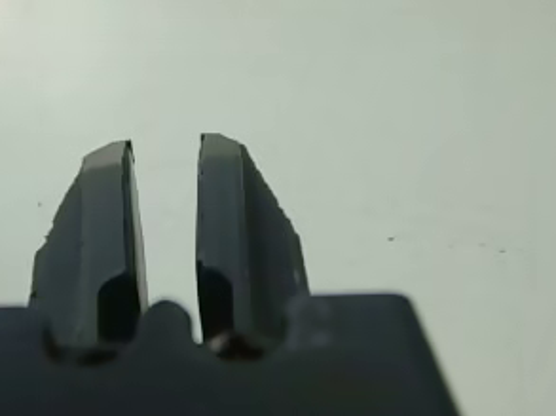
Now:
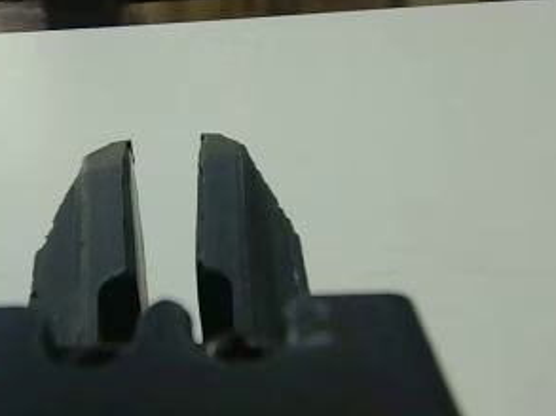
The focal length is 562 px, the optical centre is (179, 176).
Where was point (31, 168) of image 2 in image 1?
[77, 112]
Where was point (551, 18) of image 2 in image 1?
out of view
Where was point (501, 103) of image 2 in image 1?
[551, 85]
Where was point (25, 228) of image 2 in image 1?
[68, 170]
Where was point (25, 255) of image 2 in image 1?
[66, 194]
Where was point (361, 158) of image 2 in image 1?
[397, 129]
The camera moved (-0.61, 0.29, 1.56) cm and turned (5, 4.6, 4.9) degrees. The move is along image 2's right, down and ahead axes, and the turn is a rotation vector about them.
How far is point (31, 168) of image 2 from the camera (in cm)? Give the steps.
In image 1: (77, 112)
Lens distortion: small
Without the rotation = (77, 112) rotated by (-5, -4.6, -4.9) degrees = (27, 172)
Disparity in x = 27 - 31 = -4 px, too small to triangulate
Estimated depth ≈ 38.9 cm
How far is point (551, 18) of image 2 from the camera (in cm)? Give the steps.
In image 1: out of view, so can't triangulate
Estimated depth ≈ 50.8 cm
